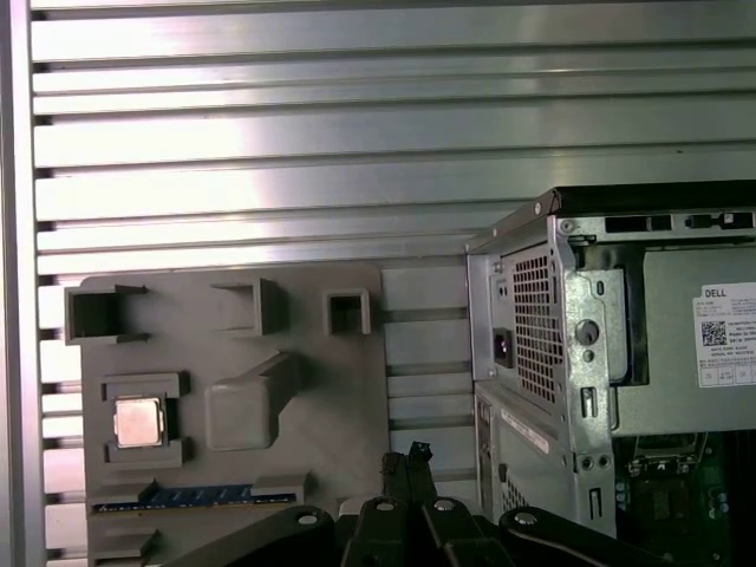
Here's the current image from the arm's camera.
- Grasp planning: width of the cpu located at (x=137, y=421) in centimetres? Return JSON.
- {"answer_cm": 3.2}
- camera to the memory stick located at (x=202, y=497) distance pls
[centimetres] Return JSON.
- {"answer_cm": 32.0}
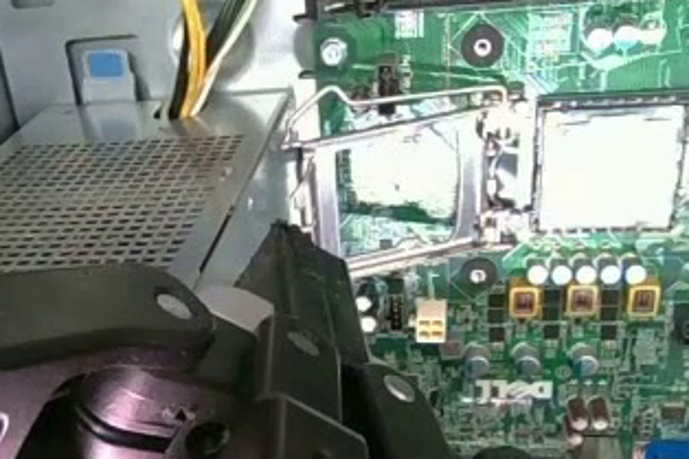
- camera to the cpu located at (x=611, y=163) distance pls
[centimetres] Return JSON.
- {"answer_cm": 25.5}
